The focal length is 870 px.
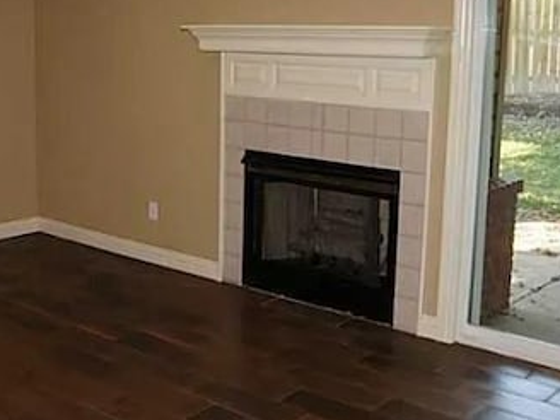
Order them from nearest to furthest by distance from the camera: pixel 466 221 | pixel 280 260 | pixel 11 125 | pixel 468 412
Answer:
pixel 468 412 < pixel 466 221 < pixel 280 260 < pixel 11 125

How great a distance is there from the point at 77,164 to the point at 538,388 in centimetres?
341

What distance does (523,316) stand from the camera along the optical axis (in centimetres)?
418

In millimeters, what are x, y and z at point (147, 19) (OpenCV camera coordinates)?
(-815, -1172, 5258)

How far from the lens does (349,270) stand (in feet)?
15.3

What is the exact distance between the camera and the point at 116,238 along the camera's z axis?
5684 millimetres

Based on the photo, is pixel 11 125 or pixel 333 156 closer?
pixel 333 156

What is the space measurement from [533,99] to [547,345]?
43.9 inches

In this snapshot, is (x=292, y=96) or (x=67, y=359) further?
(x=292, y=96)

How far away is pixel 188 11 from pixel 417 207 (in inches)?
72.3

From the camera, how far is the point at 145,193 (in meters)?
5.47

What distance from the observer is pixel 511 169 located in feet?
13.7

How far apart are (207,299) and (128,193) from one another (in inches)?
45.3

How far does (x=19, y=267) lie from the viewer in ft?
17.3

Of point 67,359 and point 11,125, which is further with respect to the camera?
point 11,125

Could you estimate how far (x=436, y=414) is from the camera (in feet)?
11.3

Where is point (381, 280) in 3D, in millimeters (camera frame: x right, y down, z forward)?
(516, 359, 4481)

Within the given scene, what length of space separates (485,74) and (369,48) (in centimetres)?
56

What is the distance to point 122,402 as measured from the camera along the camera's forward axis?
3453mm

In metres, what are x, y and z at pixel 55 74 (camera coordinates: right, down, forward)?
(-1.54, -0.93, 5.85)

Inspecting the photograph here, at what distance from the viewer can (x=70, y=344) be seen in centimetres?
406

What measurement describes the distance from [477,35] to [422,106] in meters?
0.42

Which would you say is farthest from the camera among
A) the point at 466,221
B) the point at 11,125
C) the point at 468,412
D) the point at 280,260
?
the point at 11,125
